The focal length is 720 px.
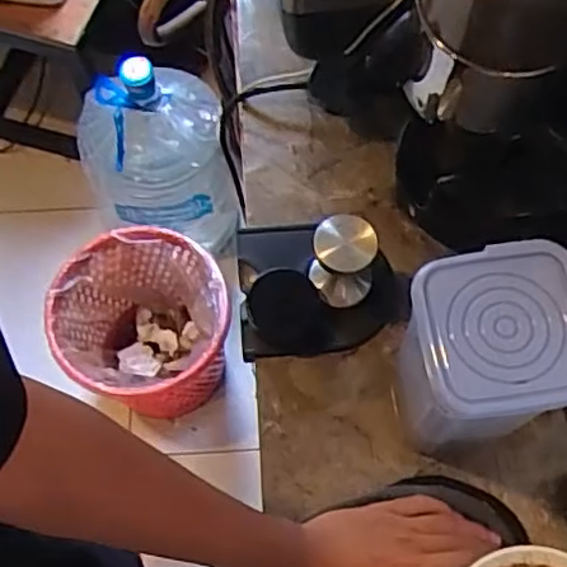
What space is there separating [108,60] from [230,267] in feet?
1.756

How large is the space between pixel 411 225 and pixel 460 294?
24.8cm

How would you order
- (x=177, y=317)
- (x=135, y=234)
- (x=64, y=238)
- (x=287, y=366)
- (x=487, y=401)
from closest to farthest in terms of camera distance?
(x=487, y=401) → (x=287, y=366) → (x=135, y=234) → (x=177, y=317) → (x=64, y=238)

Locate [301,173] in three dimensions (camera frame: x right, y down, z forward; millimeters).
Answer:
(18, -107, 712)

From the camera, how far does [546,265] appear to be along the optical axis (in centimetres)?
46.1

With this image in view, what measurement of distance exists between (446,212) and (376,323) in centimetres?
11.5

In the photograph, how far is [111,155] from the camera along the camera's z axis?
52.30 inches

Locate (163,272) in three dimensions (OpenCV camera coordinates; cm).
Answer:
(-22.8, -2.0, 138.7)

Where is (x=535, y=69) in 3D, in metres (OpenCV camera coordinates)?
(0.165, -0.140, 0.475)

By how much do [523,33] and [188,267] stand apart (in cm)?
96.3

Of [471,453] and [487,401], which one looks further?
[471,453]

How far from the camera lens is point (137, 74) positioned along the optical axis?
124.2 centimetres

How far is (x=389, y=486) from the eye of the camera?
582mm

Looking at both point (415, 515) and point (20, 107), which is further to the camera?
point (20, 107)

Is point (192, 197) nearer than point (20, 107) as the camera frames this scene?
Yes

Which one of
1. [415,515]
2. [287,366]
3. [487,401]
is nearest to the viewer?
[487,401]

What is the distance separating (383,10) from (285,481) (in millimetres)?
385

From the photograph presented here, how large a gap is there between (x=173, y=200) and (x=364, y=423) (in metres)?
0.862

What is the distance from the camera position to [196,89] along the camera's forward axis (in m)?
1.402

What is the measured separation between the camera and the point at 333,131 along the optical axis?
0.724 meters

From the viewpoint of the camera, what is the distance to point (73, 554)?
25.92 inches

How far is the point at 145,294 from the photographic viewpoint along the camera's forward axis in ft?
4.835

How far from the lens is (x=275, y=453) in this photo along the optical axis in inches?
23.79
